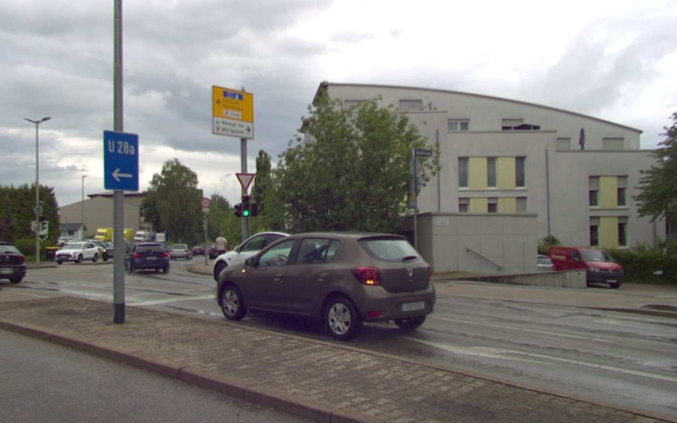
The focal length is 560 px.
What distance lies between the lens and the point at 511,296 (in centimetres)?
1337

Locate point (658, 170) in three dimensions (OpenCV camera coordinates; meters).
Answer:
(18.48, -2.27, 34.90)

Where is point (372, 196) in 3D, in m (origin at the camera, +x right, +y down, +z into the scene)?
(1.36, -0.63, 23.96)

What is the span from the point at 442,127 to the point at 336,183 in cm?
2057

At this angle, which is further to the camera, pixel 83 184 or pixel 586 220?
pixel 83 184

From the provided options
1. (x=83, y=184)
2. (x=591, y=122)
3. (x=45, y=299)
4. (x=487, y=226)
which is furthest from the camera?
(x=83, y=184)

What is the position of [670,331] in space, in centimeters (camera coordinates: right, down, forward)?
(496, 177, 898)

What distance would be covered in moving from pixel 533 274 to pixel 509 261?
248 centimetres

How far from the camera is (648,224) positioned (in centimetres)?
4155

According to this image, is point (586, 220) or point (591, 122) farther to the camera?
point (591, 122)

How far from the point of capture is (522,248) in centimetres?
2360

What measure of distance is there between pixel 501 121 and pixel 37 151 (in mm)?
32022

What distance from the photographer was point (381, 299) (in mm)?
7376

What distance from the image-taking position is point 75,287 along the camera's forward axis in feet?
52.6

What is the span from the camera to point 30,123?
32392 mm

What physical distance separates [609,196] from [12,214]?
53.1m

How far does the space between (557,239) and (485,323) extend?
102 ft

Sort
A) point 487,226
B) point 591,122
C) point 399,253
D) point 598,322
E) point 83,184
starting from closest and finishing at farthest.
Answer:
point 399,253
point 598,322
point 487,226
point 591,122
point 83,184

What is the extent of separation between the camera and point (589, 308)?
37.5 ft

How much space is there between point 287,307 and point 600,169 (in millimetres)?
37973

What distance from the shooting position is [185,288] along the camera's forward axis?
15.9 metres

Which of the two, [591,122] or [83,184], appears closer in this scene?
[591,122]

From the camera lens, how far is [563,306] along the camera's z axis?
11765mm
